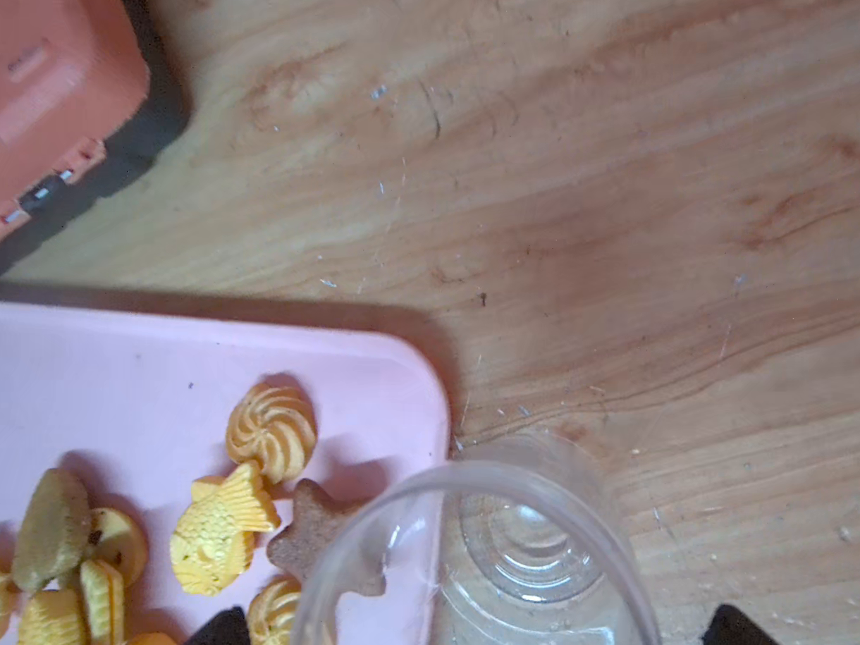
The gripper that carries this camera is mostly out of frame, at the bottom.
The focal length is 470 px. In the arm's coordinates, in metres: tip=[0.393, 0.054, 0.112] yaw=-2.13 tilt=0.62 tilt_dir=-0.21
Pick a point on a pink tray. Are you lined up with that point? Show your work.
Pink tray: pixel (109, 361)
Where the gripper would land if lowered vertically: (538, 530)
Offset right in the picture ~ -0.214 m
Offset up in the picture ~ 0.065 m
Picture right, in the arm's axes = (cos(yaw), sin(yaw)) = (cos(-2.13), sin(-2.13)) = (-0.531, -0.848)
Picture up, in the arm's axes = (-sin(yaw), cos(yaw)) = (0.848, -0.531)
Move = offset right * picture right + offset up * picture up = -0.214 * (-0.531, -0.848) + 0.065 * (0.848, -0.531) = (0.169, 0.147) m
Goal = tip + move = (0.393, 0.054) + (0.169, 0.147) = (0.562, 0.201) m
Distance to move = sqrt(0.169**2 + 0.147**2) = 0.224 m
Lined up (within 0.02 m)? 0.224 >= 0.02, so no
